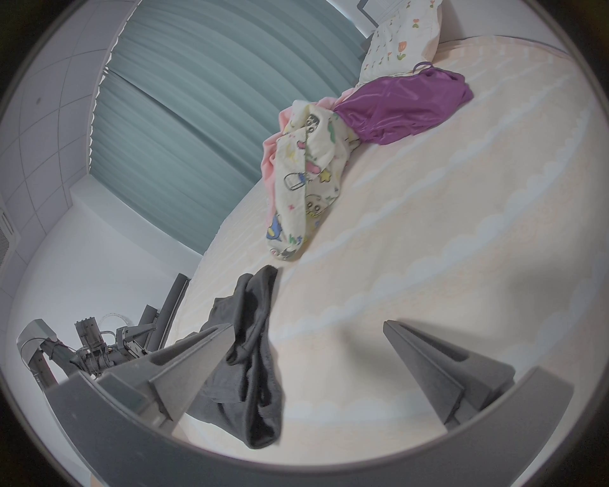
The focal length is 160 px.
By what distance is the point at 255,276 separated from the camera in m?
0.234

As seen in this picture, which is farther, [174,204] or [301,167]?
[174,204]

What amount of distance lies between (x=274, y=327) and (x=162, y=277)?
2717mm

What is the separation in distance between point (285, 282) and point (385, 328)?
0.481ft

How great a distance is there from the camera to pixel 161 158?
1346mm

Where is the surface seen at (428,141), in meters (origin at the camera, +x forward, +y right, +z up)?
(0.153, 0.153, 0.125)

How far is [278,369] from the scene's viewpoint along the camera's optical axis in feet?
0.458

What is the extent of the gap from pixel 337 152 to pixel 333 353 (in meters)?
0.271

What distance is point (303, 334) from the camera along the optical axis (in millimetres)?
145

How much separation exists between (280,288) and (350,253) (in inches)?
4.22

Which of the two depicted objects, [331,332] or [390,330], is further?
[331,332]

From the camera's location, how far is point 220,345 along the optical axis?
0.243 ft

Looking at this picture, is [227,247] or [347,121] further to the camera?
[227,247]

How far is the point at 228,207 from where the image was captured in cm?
188.1

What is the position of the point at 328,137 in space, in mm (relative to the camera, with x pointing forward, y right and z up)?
(217, 35, 157)

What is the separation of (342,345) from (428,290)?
0.242ft

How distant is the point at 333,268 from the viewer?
16.3 centimetres

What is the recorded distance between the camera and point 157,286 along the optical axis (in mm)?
1831

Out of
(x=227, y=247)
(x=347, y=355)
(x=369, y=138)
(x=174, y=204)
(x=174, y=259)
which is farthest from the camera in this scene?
(x=174, y=259)

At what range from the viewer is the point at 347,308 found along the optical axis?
0.127 meters

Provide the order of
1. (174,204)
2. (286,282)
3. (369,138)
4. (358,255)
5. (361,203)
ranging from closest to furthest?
1. (358,255)
2. (361,203)
3. (286,282)
4. (369,138)
5. (174,204)

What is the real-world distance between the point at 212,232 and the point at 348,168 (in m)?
2.367

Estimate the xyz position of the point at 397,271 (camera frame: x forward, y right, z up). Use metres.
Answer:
(0.113, 0.070, -0.021)
